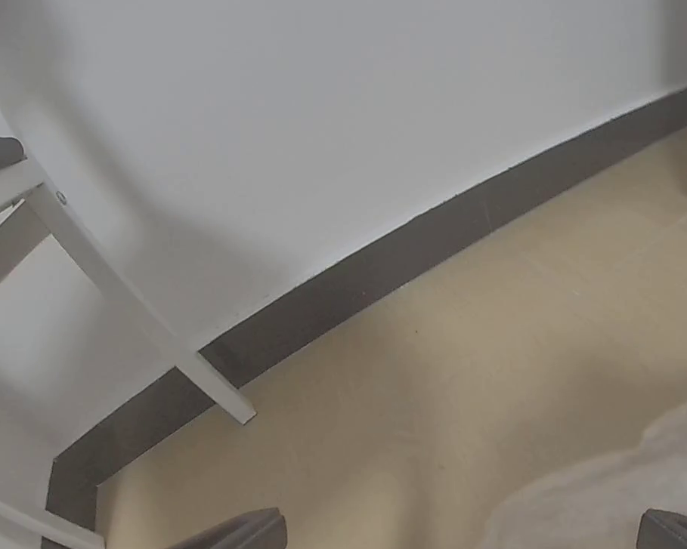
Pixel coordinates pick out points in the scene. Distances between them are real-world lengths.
The distance from the spot at pixel (596, 262) to the spot at pixel (261, 474) is 20.7 in.
The distance from the spot at pixel (417, 484) to the spot at pixel (602, 452) is 7.4 in.
In this image, the depth of the spot at pixel (261, 474) is roughly 18.1 in.
